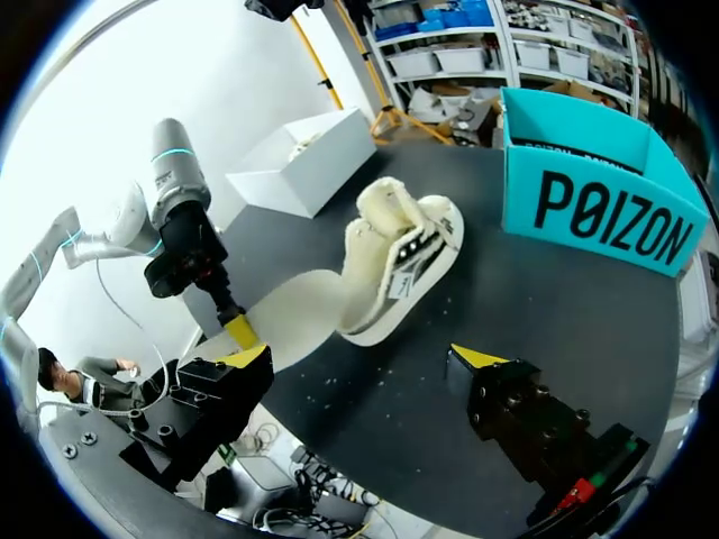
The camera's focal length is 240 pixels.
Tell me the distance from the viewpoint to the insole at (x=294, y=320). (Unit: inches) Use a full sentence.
Relative to the camera, the insole at (x=294, y=320) sits at a depth of 9.8 in.

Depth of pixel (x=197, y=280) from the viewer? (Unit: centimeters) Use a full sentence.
Pixel (x=197, y=280) has a depth from the camera of 22.2 cm.

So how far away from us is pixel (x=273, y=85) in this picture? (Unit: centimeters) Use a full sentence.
The distance from the camera to pixel (x=273, y=85) is 135.3 cm.

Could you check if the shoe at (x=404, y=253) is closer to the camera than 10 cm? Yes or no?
No.

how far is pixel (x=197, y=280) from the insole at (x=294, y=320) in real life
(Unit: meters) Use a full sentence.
In the real scene, the insole at (x=294, y=320) and pixel (x=197, y=280) are separated by 0.124 m, point to point.

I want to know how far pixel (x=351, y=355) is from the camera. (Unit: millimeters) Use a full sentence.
The distance between the lens and pixel (x=351, y=355) is 310 mm.

